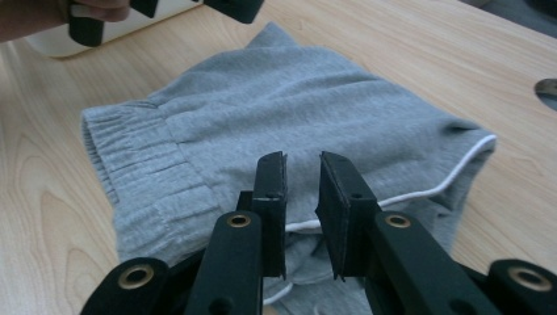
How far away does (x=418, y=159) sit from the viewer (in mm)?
137

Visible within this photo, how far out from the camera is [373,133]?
146mm

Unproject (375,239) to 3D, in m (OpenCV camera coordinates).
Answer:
(0.023, 0.020, 0.068)

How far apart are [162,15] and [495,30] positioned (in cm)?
37.6

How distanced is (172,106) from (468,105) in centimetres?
24.4

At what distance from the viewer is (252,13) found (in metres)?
0.207

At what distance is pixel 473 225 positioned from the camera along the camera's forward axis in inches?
7.29

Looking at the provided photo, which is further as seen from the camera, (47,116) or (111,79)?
(111,79)

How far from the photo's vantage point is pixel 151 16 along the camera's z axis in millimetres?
215

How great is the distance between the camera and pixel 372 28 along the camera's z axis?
1.045 ft

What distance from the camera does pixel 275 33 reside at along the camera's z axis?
0.819ft

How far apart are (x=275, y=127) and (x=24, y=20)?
0.720 feet

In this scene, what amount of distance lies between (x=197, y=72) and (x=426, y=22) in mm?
266

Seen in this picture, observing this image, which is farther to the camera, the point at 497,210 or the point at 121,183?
the point at 497,210

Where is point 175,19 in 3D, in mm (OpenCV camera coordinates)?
(-123, -166, 341)

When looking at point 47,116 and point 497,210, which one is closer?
point 497,210

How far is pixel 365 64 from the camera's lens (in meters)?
0.282
